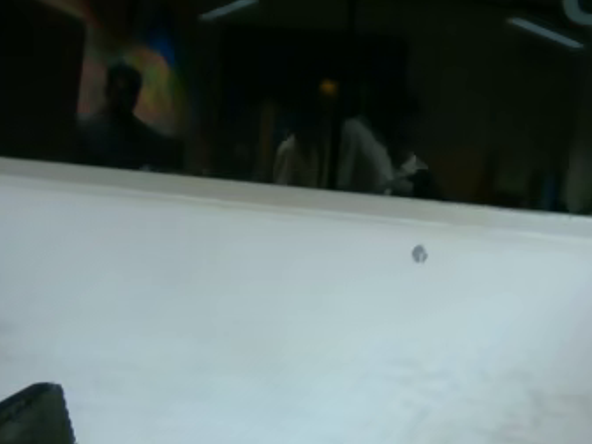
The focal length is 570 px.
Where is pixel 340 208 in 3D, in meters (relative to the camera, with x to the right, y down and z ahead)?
(0.054, -0.016, 0.674)

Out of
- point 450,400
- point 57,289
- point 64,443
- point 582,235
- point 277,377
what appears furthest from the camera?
point 57,289

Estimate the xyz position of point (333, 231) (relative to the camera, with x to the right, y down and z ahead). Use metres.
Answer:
(0.046, 0.011, 0.676)

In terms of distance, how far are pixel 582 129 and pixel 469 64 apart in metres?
0.149

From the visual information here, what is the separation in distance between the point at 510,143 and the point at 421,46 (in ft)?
0.505

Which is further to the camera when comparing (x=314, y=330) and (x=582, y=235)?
(x=314, y=330)

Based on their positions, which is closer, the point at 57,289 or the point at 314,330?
the point at 314,330

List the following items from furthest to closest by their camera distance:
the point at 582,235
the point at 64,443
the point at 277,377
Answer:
the point at 277,377
the point at 582,235
the point at 64,443

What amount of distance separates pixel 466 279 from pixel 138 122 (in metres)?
0.450

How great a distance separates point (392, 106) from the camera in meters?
0.672

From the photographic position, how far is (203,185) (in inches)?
27.98

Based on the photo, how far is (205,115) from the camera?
72.2 cm

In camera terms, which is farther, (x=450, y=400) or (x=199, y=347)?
(x=199, y=347)

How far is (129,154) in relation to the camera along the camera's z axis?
748 mm

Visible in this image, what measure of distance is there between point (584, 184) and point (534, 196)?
0.057 meters

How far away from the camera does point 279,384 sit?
70.2 centimetres

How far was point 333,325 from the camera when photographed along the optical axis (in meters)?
0.683

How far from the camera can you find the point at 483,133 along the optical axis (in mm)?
651

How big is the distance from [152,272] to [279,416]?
0.236m

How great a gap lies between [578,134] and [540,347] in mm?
247

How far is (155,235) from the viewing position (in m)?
0.724

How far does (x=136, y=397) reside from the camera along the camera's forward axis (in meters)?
0.742

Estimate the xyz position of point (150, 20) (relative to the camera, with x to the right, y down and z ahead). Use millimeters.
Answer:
(-182, -256, 728)
